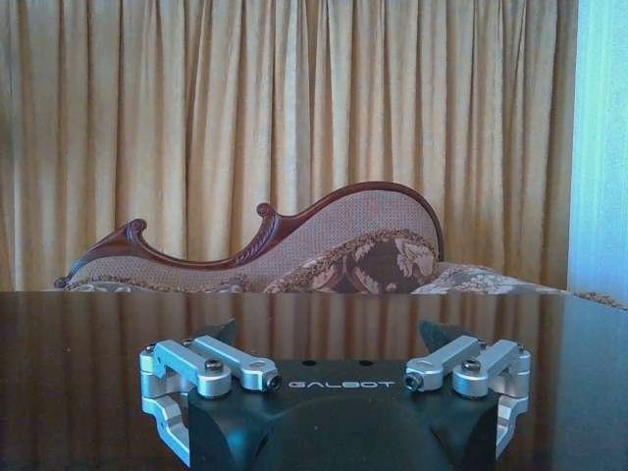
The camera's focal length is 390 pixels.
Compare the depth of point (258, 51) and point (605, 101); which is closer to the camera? Point (605, 101)
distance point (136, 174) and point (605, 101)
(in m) 2.40 m
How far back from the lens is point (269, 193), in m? 2.22 m
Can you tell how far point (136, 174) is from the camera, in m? 2.20 m
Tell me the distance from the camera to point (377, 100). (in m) 2.28 m
